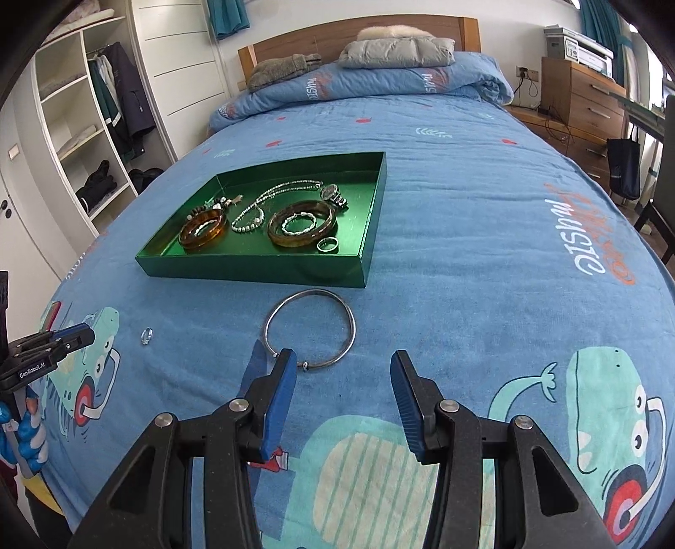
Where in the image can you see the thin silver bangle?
(311, 328)

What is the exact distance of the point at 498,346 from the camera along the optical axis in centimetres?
15.5

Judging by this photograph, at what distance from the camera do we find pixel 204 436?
2.39 inches

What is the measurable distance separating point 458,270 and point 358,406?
13.7 centimetres

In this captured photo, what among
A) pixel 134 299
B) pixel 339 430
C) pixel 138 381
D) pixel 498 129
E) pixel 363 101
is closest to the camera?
pixel 339 430

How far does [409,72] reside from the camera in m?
0.835

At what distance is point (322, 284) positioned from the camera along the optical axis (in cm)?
21.5

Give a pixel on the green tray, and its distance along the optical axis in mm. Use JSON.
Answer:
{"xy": [253, 270], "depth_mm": 221}

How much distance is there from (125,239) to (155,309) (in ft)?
1.106

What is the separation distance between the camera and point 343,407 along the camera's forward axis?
0.495 ft

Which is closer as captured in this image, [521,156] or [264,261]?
[264,261]

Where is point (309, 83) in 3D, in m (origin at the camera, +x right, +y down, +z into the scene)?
(-0.166, -0.975, 0.952)

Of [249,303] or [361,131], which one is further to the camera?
[361,131]

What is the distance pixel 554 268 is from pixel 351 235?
8.14 inches

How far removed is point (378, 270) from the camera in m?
0.220

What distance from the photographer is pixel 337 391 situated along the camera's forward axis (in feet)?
0.519

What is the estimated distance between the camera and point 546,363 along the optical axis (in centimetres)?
13.6

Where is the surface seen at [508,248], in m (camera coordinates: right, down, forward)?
(0.159, -0.038, 0.213)

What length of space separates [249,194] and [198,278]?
176mm

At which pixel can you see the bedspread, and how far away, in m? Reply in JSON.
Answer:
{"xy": [485, 275], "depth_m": 0.198}
